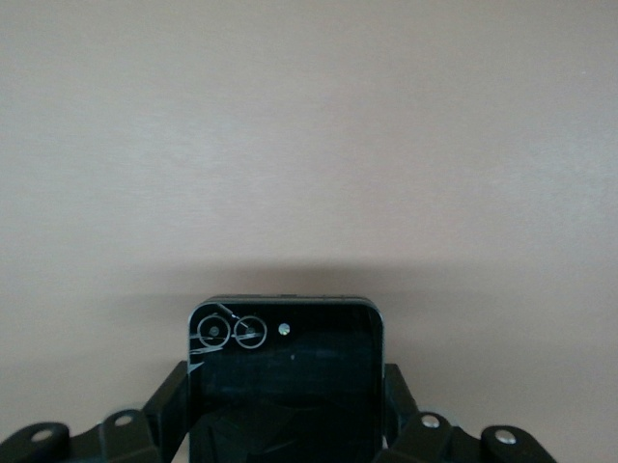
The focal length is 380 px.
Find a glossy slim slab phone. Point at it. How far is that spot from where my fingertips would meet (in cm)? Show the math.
Where the fingertips would meet: at (288, 377), depth ≈ 16.4 cm
Glossy slim slab phone: at (286, 370), depth ≈ 13.4 cm
Ahead = object depth - fingertip depth = 13.4 - 16.4 = -3.0 cm
Right of the fingertips ≈ 0.1 cm
Down from the fingertips ≈ -1.4 cm
Total distance = sqrt(ahead^2 + right^2 + down^2) = sqrt((-3.0)^2 + 0.1^2 + (-1.4)^2) = 3.3 cm
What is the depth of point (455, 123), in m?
0.215
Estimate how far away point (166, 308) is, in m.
0.200
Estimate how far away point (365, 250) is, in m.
0.212
